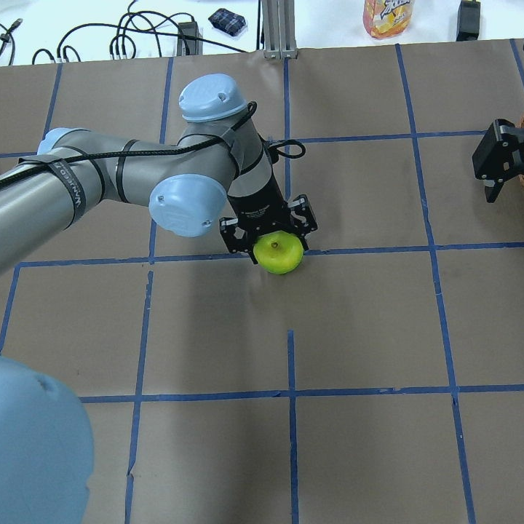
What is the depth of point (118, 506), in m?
0.735
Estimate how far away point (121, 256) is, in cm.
90.2
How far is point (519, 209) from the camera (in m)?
0.898
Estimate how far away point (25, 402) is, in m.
0.239
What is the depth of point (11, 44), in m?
1.237
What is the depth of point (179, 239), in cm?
90.7
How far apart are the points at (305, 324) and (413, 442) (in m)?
0.239
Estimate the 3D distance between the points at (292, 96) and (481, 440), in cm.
71.3
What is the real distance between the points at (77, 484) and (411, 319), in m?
0.636
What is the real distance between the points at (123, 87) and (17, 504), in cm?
97.2
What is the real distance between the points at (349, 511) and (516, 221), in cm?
55.2
